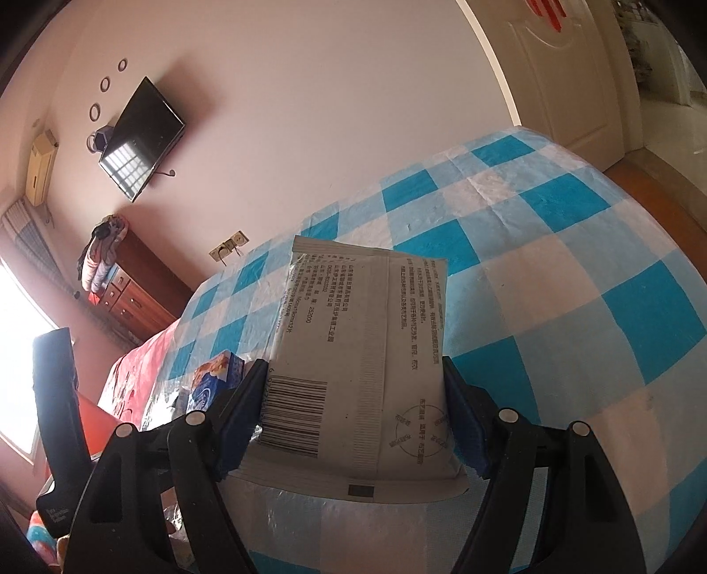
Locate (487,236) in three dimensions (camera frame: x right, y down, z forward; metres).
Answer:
(0.091, -0.039, 0.170)

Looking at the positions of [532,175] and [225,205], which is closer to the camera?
[532,175]

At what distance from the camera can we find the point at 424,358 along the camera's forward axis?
10.7 cm

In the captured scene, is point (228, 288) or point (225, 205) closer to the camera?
point (228, 288)

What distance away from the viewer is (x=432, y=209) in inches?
8.80

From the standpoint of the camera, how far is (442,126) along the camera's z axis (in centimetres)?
104.4

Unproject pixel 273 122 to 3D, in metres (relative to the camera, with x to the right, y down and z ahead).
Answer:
(-0.389, -0.803, 1.061)

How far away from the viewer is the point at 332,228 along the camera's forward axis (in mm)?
298

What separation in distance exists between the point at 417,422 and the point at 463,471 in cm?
3.0

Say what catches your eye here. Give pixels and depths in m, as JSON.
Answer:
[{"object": "grey packet", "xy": [366, 353], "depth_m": 0.109}]

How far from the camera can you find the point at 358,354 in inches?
4.29

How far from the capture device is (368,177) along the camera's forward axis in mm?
1271

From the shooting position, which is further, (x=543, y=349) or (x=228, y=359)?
(x=228, y=359)

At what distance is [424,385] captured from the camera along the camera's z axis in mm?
100

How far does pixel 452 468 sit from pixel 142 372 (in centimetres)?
100.3

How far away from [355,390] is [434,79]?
1.28m

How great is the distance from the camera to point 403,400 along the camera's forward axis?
0.10 meters

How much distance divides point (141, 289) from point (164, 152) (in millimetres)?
1033
